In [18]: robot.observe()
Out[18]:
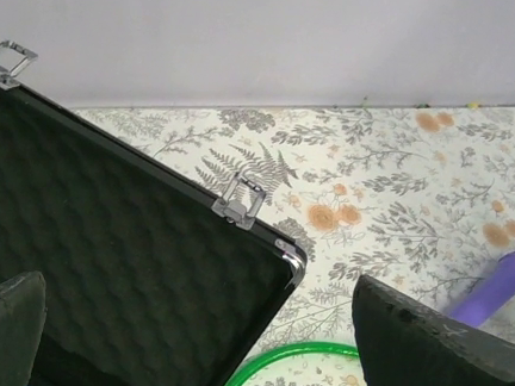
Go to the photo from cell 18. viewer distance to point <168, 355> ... 39 cm
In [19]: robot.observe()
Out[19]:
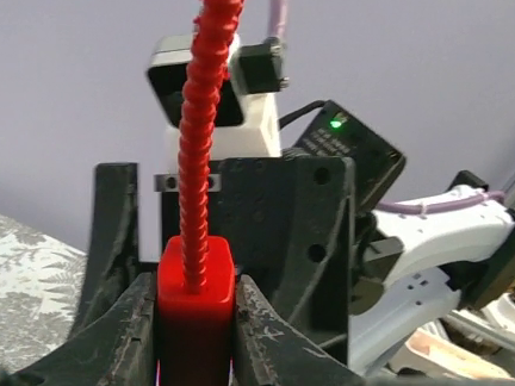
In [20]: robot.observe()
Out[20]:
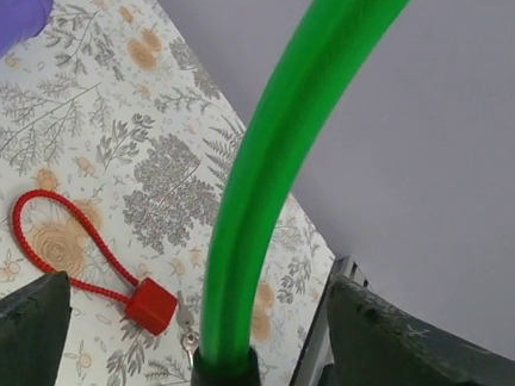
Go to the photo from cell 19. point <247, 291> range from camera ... 12 cm
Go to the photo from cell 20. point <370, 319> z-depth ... 11 cm
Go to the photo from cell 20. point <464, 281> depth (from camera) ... 70 cm
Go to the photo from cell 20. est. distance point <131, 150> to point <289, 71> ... 40 cm
